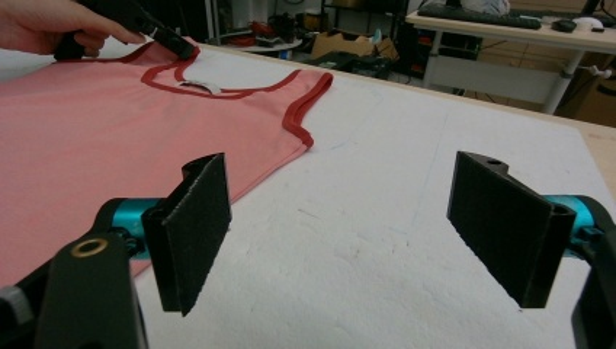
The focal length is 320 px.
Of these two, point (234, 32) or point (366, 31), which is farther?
point (366, 31)

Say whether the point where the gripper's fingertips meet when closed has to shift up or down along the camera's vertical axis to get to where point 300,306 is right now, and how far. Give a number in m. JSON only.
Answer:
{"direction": "down", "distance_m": 0.053}

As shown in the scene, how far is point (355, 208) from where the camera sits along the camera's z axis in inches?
7.87

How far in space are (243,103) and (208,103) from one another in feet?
0.11

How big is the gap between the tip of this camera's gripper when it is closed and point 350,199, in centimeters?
9.7

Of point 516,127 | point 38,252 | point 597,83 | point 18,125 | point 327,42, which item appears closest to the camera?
point 38,252

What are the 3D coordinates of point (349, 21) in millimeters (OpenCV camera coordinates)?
(382, -1395, 2873)

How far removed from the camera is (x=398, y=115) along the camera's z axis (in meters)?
0.32

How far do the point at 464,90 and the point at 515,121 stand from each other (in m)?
1.53

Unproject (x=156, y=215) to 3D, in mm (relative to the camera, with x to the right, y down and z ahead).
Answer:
(-31, 9, 65)

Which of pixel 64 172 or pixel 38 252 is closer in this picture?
pixel 38 252

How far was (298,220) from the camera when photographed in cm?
18.9

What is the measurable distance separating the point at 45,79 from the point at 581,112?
79.43 inches

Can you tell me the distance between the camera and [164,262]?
6.6 centimetres

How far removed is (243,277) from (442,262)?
10.4 centimetres

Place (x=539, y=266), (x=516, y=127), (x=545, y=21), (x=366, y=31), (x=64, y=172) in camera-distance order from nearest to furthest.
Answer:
1. (x=539, y=266)
2. (x=64, y=172)
3. (x=516, y=127)
4. (x=545, y=21)
5. (x=366, y=31)

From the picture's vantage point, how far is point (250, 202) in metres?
0.20

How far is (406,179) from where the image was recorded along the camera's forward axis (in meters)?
0.23

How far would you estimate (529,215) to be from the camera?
0.07 metres

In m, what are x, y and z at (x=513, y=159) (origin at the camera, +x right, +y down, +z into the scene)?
(0.171, -0.012, 0.261)

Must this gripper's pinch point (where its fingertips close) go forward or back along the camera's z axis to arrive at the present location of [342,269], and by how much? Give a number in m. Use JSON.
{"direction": "forward", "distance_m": 0.048}

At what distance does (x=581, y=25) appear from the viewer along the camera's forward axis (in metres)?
1.06

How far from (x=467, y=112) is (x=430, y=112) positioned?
41 mm

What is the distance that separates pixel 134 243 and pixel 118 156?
191 millimetres

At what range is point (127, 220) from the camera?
71 mm

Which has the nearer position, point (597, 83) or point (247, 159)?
point (247, 159)

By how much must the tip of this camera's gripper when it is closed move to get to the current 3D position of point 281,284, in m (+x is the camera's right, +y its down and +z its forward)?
(-0.022, 0.046, 0.039)
